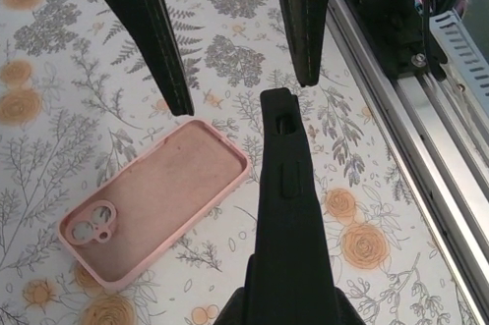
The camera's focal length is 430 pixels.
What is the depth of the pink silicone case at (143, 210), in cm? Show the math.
Actual size ≈ 15.4 cm
Opposite edges: (80, 263), (228, 140)
Size in pixels = √((228 - 80)² + (263 - 140)²) = 192 px
Distance = focal length × actual size / size in pixels = 430 × 15.4 / 192 = 34.5 cm
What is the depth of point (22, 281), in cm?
31.1
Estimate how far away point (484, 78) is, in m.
0.451
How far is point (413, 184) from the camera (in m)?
0.386
